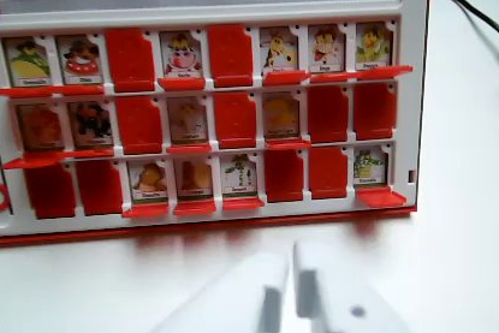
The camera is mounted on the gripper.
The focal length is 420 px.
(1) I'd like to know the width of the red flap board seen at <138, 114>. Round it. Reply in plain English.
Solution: To fit around the red flap board seen at <138, 114>, the fingers should spread 3 centimetres.
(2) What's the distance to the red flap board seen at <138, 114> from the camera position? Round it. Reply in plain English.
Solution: The red flap board seen at <138, 114> is at a depth of 27 centimetres.
